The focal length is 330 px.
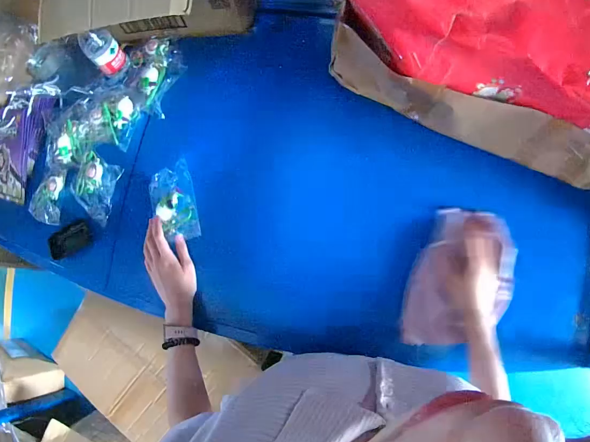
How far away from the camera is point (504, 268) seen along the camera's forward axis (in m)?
0.437

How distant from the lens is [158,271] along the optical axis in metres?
0.481

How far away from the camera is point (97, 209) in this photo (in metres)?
0.526

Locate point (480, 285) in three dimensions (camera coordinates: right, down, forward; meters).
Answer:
(0.276, 0.101, 0.434)

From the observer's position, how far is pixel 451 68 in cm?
33.1

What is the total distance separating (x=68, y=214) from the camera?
544mm

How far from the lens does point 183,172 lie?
19.92 inches

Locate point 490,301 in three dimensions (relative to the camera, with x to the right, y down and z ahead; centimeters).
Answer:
(29.6, 12.8, 43.1)

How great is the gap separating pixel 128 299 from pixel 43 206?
27.3cm

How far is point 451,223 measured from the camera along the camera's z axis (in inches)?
19.23

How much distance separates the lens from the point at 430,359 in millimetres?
447

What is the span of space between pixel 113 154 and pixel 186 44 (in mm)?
257

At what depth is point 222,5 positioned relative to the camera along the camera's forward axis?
1.782 ft

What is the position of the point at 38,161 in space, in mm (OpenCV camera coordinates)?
(-561, -119, 553)
